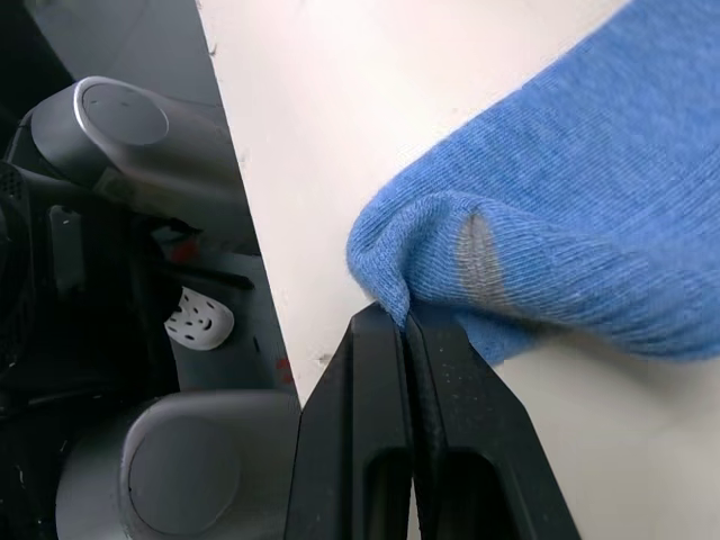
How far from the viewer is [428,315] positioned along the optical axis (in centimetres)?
8.3

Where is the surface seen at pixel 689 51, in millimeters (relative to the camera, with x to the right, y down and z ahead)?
(77, -51, 101)

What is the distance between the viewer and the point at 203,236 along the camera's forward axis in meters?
0.379

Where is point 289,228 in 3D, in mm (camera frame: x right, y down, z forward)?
(-18, -11, 118)

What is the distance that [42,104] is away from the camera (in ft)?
0.957

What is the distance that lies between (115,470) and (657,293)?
239mm

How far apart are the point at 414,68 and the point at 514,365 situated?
86 mm

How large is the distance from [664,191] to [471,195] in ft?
0.133

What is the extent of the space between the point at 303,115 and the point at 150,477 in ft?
0.630

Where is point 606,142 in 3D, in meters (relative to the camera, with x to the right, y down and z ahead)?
(0.058, -0.030, 0.101)

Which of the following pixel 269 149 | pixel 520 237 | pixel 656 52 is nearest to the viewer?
pixel 520 237

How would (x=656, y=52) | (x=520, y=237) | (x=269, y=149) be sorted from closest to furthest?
(x=520, y=237) → (x=656, y=52) → (x=269, y=149)

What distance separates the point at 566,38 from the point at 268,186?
8.8cm

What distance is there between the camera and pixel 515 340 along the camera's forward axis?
9.2 centimetres

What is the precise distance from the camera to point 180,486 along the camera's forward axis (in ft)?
0.732

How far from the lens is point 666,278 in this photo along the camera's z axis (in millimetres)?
71

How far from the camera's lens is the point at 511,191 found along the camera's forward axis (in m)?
0.101

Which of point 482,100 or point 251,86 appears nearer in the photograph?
point 482,100

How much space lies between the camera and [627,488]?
0.284ft

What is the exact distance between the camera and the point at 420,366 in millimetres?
70

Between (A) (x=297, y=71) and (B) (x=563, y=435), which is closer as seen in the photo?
(B) (x=563, y=435)

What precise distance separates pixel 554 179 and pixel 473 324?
39 millimetres
